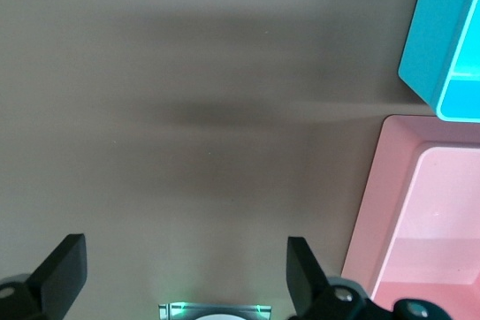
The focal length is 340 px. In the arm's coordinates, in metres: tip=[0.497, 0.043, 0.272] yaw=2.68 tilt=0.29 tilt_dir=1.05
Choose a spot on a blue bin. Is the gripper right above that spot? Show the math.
Blue bin: at (446, 61)
Where the gripper would land: (205, 79)
Offset right in the image ≈ 0.225 m
Offset up in the image ≈ 0.042 m
Image right, in the arm's axes = (cos(yaw), sin(yaw)) = (cos(2.68), sin(2.68)) = (-0.895, 0.445)
Image up, in the arm's axes = (-sin(yaw), cos(yaw)) = (-0.445, -0.895)
Move = offset right · image right + offset up · image up = 0.225 · (-0.895, 0.445) + 0.042 · (-0.445, -0.895) = (-0.220, 0.063) m
New position = tip + move = (0.497, 0.043) + (-0.220, 0.063) = (0.277, 0.106) m
Distance to move = √((-0.220)² + 0.063²) = 0.229 m
Lined up (within 0.02 m)? 0.229 ≥ 0.02, so no
